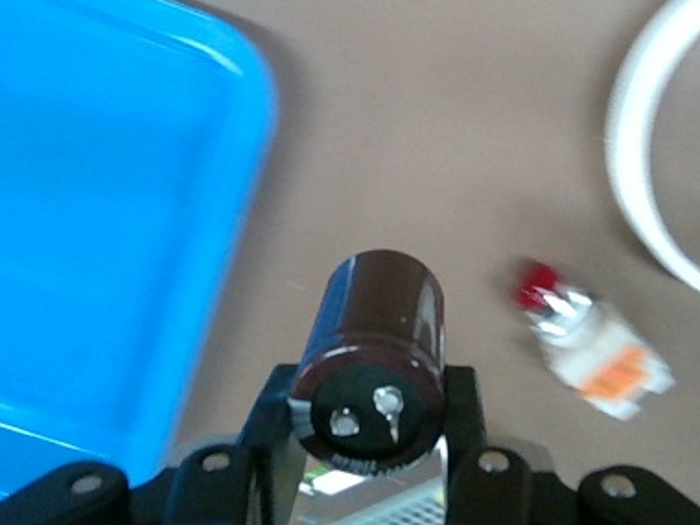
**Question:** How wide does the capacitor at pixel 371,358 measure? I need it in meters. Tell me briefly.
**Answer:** I'd estimate 0.028 metres.

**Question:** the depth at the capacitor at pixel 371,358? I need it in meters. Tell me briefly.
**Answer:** 0.131 metres, roughly.

